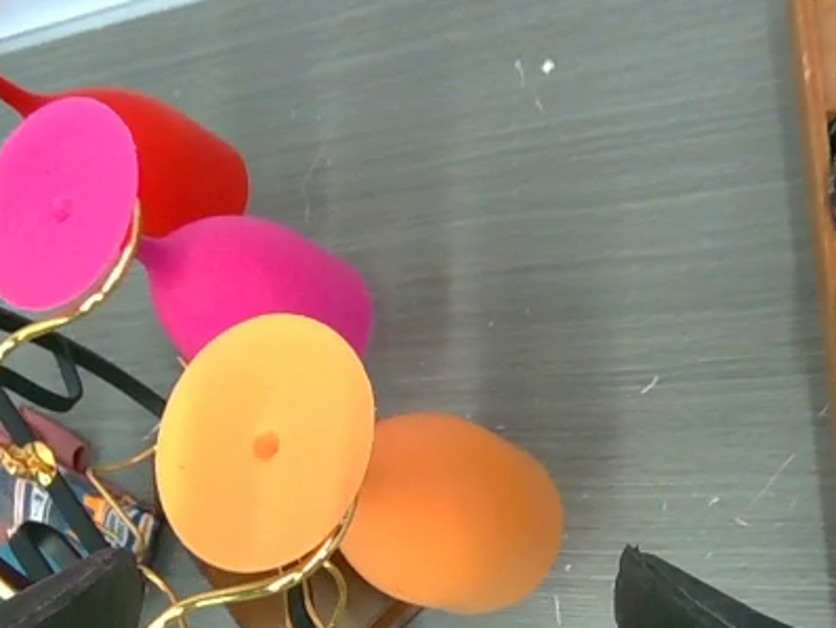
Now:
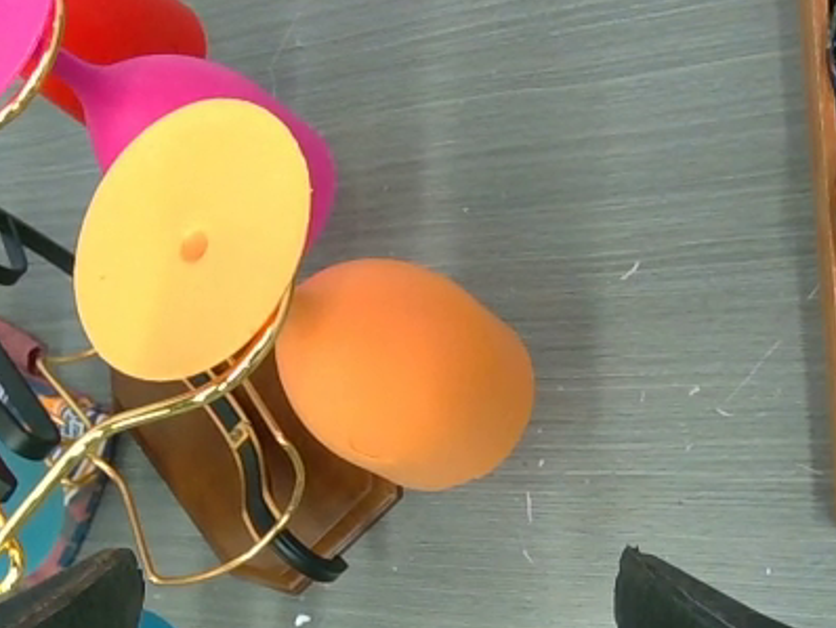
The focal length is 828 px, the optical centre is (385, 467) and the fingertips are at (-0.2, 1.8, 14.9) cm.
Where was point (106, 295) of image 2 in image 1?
[184, 483]
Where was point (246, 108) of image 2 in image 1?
[311, 323]
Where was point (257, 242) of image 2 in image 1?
[324, 446]
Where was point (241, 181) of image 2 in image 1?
[309, 390]
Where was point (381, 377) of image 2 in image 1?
[425, 531]
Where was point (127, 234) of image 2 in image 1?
[203, 428]
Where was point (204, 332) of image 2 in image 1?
[277, 528]
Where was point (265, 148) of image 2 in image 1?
[330, 361]
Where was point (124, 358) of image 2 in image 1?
[205, 546]
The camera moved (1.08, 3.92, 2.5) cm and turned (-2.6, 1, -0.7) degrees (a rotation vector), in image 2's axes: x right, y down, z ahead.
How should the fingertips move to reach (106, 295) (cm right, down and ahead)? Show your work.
Match in image 1: (184, 483)
Lens distortion: small
Without the rotation = (184, 483) rotated by (2.6, -1, 0.7) degrees = (169, 443)
Disparity in y = 443 - 295 = 148 px
Pixels from centre = 443 - 467 = -24 px
Depth = (focal length · move down - pixels from centre · move ahead) / disparity = (828 · 3.92 - (-24) · 2.5) / 148 = (3245.76 - (-60)) / 148 = 3305.76 / 148 = 22.3 cm
Right of the camera = (x - centre x) · depth / focal length = (106 - 385) · 22.3 / 828 = -7.5 cm
Down from the camera = (y - centre y) · depth / focal length = (295 - 467) · 22.3 / 828 = -4.6 cm
From the fingertips = (right, down, depth) - fingertips = (-7.5, -4.6, 22.3) - (-0.2, 1.8, 14.9) = (-7.3, -6.4, 7.4) cm
If I closed now, would that point be between the fingertips? no
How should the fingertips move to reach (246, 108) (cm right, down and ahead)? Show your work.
Match in image 1: (311, 323)
Lens distortion: small
Without the rotation = (311, 323) rotated by (2.6, -1, 0.7) degrees = (298, 283)
Disparity in y = 283 - 108 = 175 px
Pixels from centre = 283 - 467 = -184 px
Depth = (focal length · move down - pixels from centre · move ahead) / disparity = (828 · 3.92 - (-184) · 2.5) / 175 = (3245.76 - (-460)) / 175 = 3705.76 / 175 = 21.2 cm
Right of the camera = (x - centre x) · depth / focal length = (246 - 385) · 21.2 / 828 = -3.6 cm
Down from the camera = (y - centre y) · depth / focal length = (108 - 467) · 21.2 / 828 = -9.2 cm
From the fingertips = (right, down, depth) - fingertips = (-3.6, -9.2, 21.2) - (-0.2, 1.8, 14.9) = (-3.4, -11.0, 6.3) cm
If I closed now, would that point be between the fingertips? no
